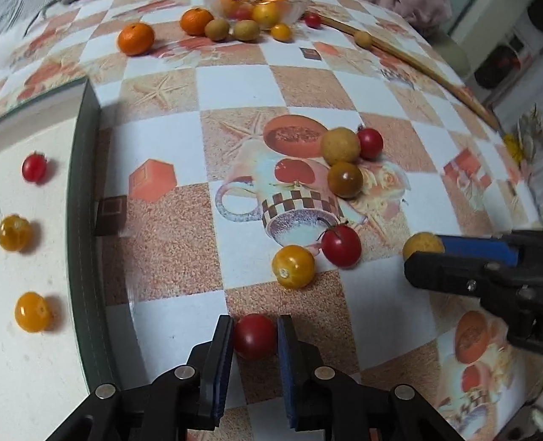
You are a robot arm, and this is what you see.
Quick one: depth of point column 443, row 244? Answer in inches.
5.1 inches from the camera.
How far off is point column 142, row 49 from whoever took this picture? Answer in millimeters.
It's about 191 millimeters away.
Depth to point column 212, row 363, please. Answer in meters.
Depth: 0.075 meters.
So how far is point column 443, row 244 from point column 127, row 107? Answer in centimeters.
They're about 23.6 centimeters apart.
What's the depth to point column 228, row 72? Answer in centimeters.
The depth is 20.0 centimeters.
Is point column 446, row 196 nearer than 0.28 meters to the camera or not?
Yes.
